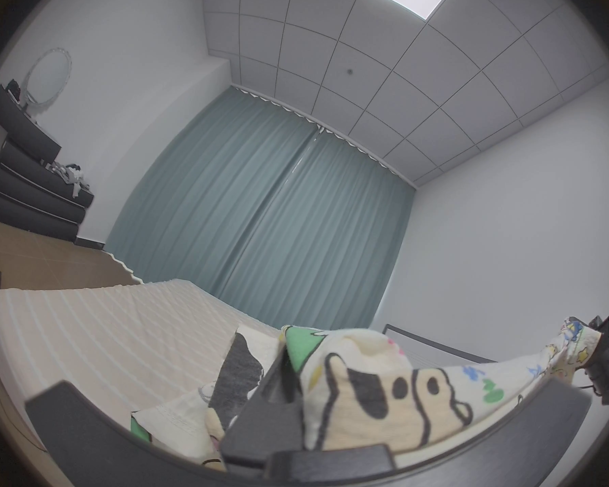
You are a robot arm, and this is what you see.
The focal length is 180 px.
Prompt: Which is farther out, the point at x=202, y=267 or the point at x=211, y=128? Tell me briefly.
Response: The farther one is the point at x=211, y=128.

Prompt: how much deeper in the frame is the point at x=438, y=193 than the point at x=177, y=251
I need it in feet. A rough figure will do. Tell me briefly.
Response: 1 foot more distance.

Prompt: I'm wondering how far the point at x=438, y=193 is from the point at x=271, y=261. I need it in feet. A rough figure will do. Tell me briefly.
Response: Around 7 feet, point to point.

Prompt: How far apart are the point at x=404, y=146 and the point at x=225, y=305 in real space, point to point in feet? A rough figure will do. Tell me briefly.
Response: I'd say 9 feet.

Prompt: Determine the distance from the point at x=202, y=267 to the point at x=211, y=128. I need it in feet. A rough figure will do. Tell me briefly.
Response: Straight line: 6 feet.

Prompt: Which of these two is further from the camera: the point at x=225, y=305, the point at x=271, y=261? Tell me briefly.
Response: The point at x=271, y=261 is more distant.

Prompt: What's the range from the camera to the point at x=404, y=146 in feet? A rough figure will do. Tell me briefly.
Response: 6 feet or so.

